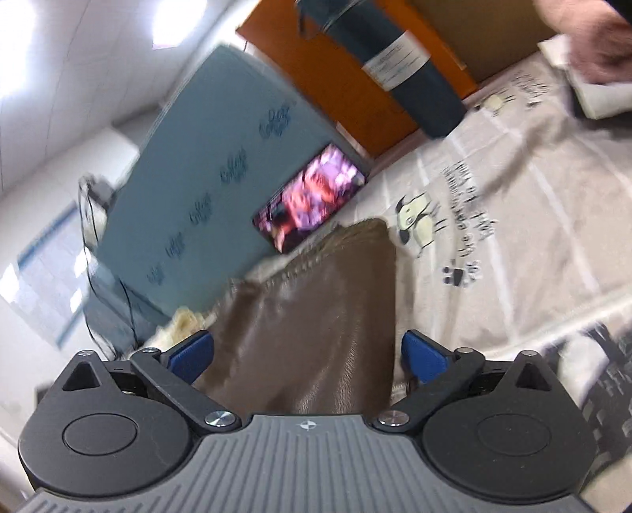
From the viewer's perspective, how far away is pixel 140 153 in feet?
1.248

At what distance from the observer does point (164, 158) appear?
15.17 inches

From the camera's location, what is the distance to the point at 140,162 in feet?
1.274

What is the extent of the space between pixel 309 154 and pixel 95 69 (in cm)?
287.0

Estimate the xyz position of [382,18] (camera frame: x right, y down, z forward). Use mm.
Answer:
(78, -253, 221)

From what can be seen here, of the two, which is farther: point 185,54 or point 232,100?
point 185,54

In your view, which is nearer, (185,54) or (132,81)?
(132,81)

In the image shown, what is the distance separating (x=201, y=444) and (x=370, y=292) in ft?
0.451

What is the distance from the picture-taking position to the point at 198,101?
0.341 metres

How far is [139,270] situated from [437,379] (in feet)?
1.853

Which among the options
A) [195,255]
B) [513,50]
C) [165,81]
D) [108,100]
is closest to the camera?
[513,50]

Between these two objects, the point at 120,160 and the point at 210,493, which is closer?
the point at 210,493

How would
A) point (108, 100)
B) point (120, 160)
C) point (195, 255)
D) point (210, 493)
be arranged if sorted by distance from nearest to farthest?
1. point (210, 493)
2. point (195, 255)
3. point (108, 100)
4. point (120, 160)

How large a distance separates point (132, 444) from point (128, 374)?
0.041 meters

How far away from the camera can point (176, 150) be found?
0.379 meters

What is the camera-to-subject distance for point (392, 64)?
24.9cm

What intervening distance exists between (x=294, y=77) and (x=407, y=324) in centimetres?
35.0

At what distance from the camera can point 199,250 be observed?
0.471 metres

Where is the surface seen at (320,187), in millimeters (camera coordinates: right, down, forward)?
(18, -100, 388)

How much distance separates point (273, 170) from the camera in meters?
0.393

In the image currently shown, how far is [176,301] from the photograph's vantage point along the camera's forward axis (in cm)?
54.2

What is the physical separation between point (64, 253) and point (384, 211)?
2.784 metres

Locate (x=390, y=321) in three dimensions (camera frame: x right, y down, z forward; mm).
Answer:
(47, 34, 159)
